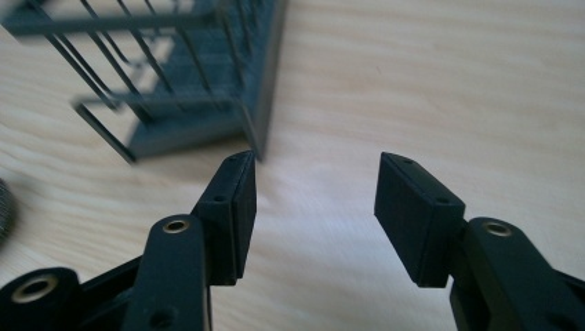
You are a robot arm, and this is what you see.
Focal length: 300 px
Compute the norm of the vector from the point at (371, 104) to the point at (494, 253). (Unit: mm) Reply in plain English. In the real scene, the point at (371, 104) and the point at (494, 253) are separated by 161 mm, point to point.
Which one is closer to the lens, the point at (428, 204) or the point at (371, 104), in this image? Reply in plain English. Of the point at (428, 204) and the point at (371, 104), the shallower in depth is the point at (428, 204).
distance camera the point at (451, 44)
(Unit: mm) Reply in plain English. Seen from the camera, the point at (451, 44) lies at a depth of 237 mm.
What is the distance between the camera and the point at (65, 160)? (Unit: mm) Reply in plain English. The camera sees the point at (65, 160) at a depth of 208 mm.
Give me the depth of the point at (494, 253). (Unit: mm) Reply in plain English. Relative to the camera, the point at (494, 253) sits at a depth of 61 mm.
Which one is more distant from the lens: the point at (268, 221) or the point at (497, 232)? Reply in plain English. Of the pair the point at (268, 221) and the point at (497, 232), the one farther out is the point at (268, 221).
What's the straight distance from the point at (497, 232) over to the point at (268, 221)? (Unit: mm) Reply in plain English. In the real scene, the point at (497, 232) and the point at (268, 221) are separated by 119 mm, point to point.
